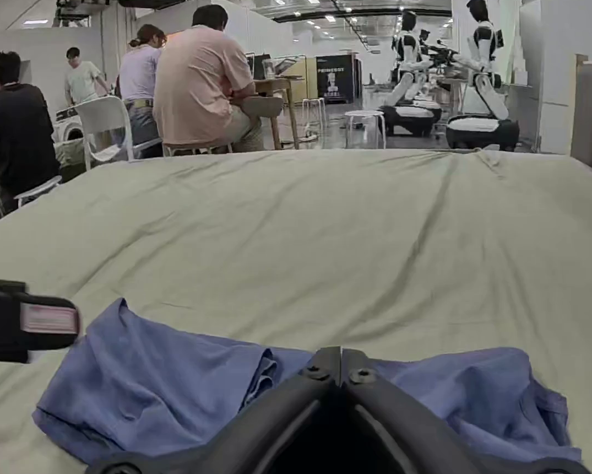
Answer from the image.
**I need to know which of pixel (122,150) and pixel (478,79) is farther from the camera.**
Pixel (478,79).

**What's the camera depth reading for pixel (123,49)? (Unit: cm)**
547.8 centimeters.

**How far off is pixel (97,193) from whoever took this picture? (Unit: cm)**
83.3 centimeters.

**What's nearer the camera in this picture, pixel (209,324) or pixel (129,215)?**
Pixel (209,324).

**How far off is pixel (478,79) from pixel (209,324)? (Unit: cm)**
298.2 centimeters.

